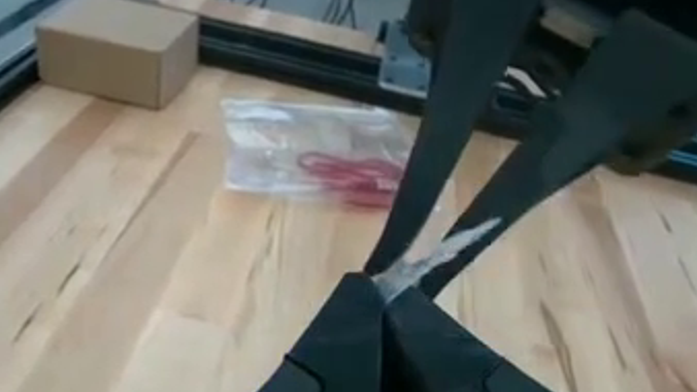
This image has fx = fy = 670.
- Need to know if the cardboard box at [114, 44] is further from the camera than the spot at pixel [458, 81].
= yep
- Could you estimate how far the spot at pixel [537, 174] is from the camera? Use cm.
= 14.8
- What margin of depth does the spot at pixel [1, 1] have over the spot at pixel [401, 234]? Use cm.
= 234.8
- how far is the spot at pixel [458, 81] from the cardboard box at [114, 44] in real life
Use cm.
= 44.2
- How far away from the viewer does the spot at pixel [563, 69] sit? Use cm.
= 17.6
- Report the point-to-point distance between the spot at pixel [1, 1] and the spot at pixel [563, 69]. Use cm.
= 280.2
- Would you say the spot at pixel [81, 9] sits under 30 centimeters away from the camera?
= nope
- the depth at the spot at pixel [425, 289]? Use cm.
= 14.6
